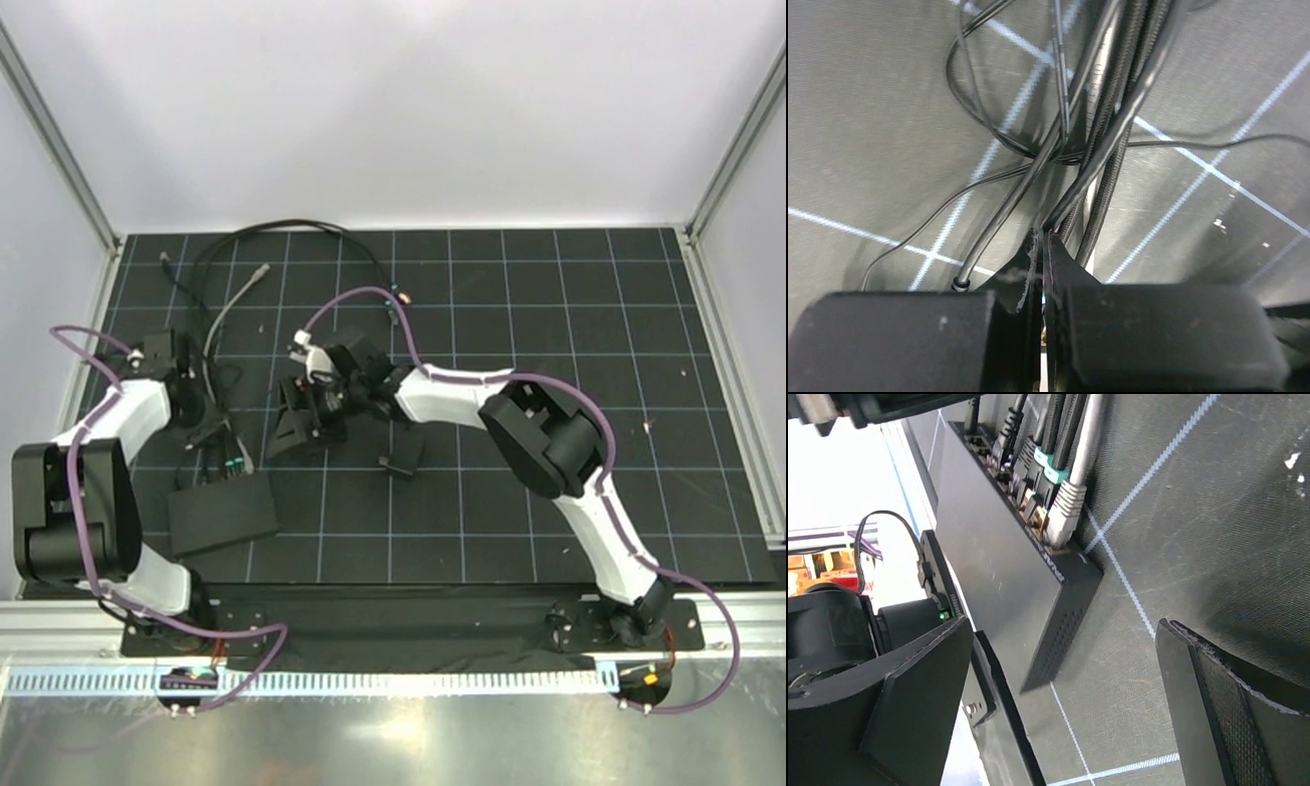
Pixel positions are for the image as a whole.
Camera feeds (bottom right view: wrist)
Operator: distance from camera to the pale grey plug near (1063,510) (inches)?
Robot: 7.5 inches
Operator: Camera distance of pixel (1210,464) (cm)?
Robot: 13.0 centimetres
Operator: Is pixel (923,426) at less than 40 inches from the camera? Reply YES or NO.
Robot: YES
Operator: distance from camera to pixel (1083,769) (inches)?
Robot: 9.7 inches
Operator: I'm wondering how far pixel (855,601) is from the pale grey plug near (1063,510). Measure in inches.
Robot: 9.4 inches
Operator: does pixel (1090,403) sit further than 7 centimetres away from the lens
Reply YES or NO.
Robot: YES
